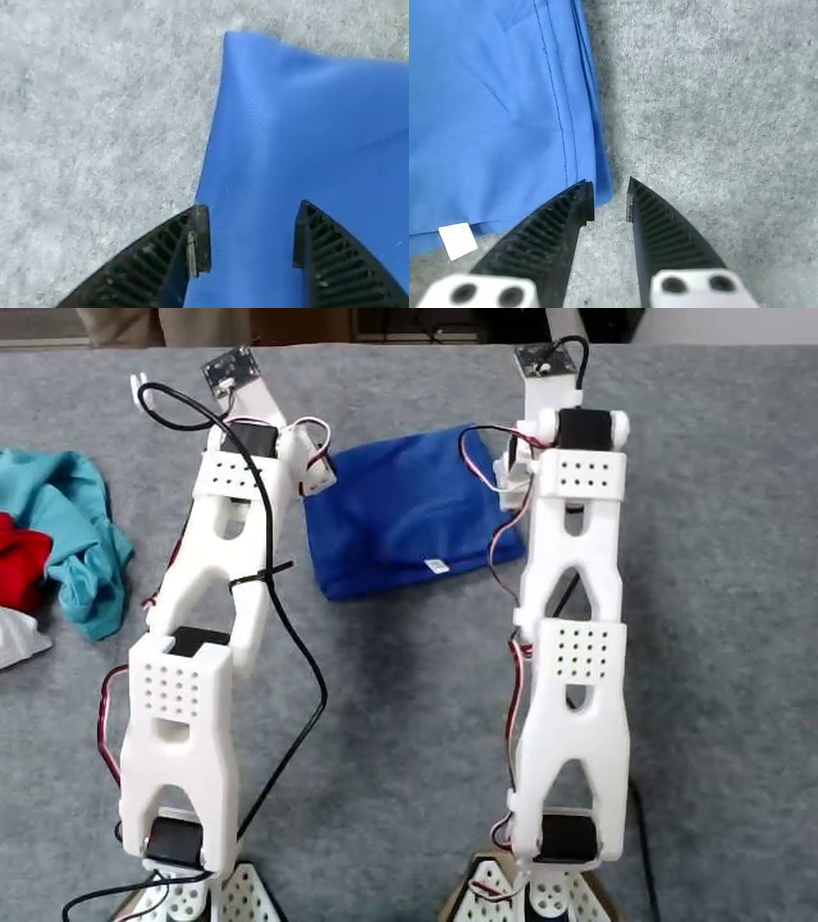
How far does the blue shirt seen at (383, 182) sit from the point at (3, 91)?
5.7 in.
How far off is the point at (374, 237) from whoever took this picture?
6.8 in.
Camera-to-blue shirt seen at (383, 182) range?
6.8 in.
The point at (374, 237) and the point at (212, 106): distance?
3.2 in.
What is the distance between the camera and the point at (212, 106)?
6.6 in.
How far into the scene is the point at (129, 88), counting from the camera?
6.4 in.
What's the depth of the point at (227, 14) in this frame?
6.5 in.
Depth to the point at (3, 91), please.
6.1 in.
